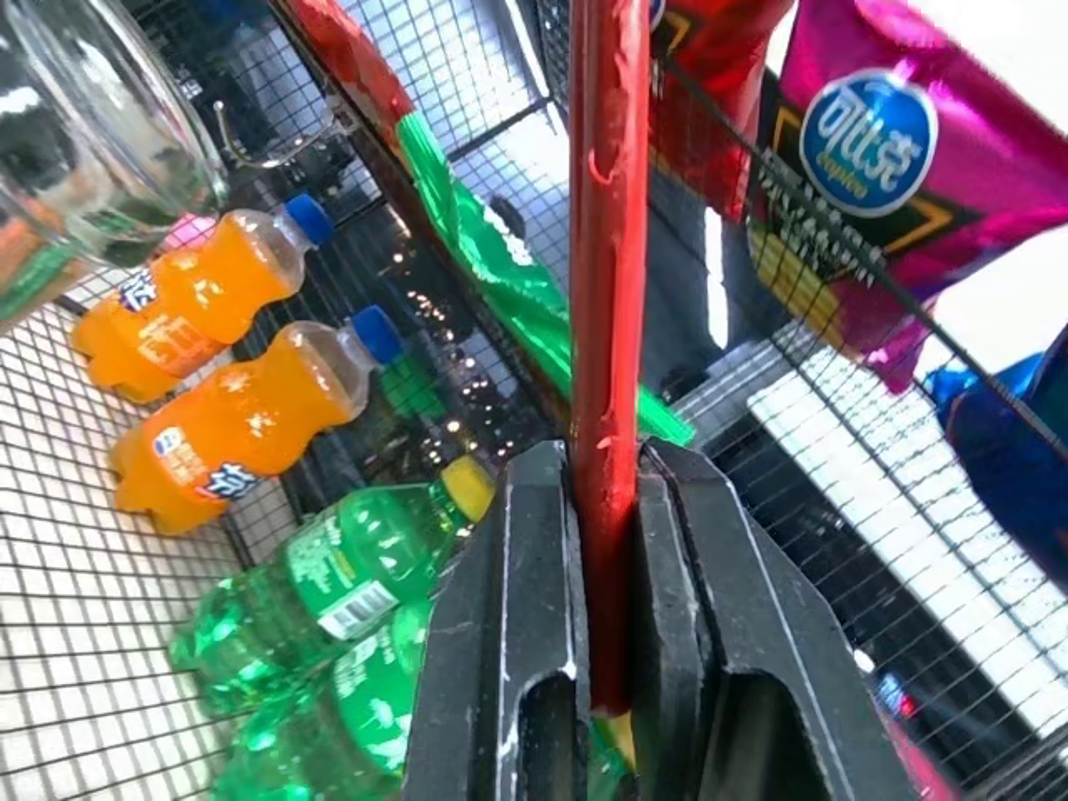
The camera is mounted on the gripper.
Tell me how long the bottle seen at (191, 304) is, end to end.
A. 164 mm
B. 105 mm

A

I'd like the distance from the camera to the cap seen at (469, 484).
A. 537 mm
B. 961 mm
C. 300 mm
D. 1721 mm

C

Measure the width of the bottle seen at (191, 304) from the image.
A. 23 mm
B. 37 mm
C. 61 mm
D. 14 mm

C

Can you tell how far the bottle seen at (191, 304) is from the camera?
A. 197 mm
B. 367 mm

B

